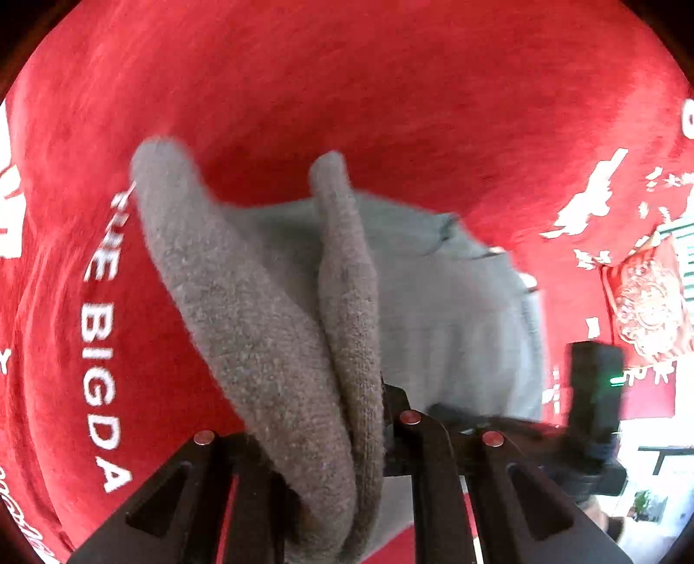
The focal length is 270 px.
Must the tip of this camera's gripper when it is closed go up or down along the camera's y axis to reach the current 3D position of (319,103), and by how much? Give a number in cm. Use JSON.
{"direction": "up", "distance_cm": 14.9}

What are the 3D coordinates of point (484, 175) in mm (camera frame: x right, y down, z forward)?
(126, -111, 206)

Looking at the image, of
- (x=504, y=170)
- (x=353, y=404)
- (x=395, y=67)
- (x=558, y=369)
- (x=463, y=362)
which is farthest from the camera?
(x=558, y=369)

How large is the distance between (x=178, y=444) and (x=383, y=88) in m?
0.276

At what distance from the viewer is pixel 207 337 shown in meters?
0.072

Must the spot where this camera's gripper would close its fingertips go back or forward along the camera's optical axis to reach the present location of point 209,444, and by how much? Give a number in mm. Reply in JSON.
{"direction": "back", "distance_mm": 64}

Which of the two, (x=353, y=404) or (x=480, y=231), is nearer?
(x=353, y=404)

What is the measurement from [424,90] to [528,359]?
1.009 ft

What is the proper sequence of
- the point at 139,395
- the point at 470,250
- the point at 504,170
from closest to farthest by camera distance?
the point at 139,395 → the point at 504,170 → the point at 470,250

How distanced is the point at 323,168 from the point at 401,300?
0.456ft

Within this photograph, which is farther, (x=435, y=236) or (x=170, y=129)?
(x=435, y=236)

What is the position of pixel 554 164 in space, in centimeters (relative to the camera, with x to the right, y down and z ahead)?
(20.6, -13.1, 18.4)

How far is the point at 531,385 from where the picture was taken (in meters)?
0.263

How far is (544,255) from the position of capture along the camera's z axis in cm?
42.4

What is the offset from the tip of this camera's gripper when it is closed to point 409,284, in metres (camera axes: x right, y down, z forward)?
(0.057, -0.045, 0.113)

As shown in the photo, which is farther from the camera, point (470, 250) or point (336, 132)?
point (470, 250)

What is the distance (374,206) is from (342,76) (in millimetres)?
127

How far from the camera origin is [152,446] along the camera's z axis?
0.135 meters

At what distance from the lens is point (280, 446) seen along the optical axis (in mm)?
63

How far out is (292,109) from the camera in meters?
0.129

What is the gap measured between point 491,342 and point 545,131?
22.0 centimetres

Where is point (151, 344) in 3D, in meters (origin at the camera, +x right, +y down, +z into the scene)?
(-0.145, 0.036, 0.156)

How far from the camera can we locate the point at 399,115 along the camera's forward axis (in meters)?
0.145

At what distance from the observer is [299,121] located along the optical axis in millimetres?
140

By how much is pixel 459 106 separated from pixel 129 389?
1.014 feet

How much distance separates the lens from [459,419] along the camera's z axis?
6.74 inches

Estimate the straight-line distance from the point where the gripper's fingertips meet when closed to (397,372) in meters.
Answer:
0.098
